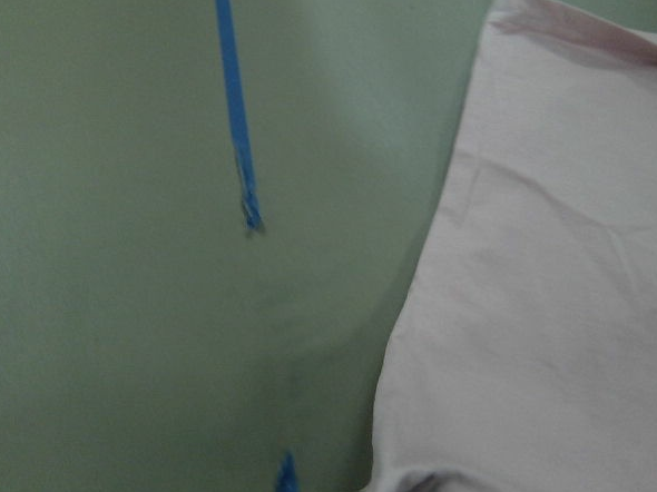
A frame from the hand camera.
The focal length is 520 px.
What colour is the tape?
Blue
Estimate the distance between the camera and the spot at x=169, y=305. (Unit: inches) Leave out the unit.
10.2
I'm checking: the point at x=552, y=314 further than 20 inches from the camera? Reply YES or NO.
NO.
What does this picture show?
A pale piece of cloth lies on a green surface that has strips of blue tape on it.
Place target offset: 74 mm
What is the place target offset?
The place target offset is 74 mm.
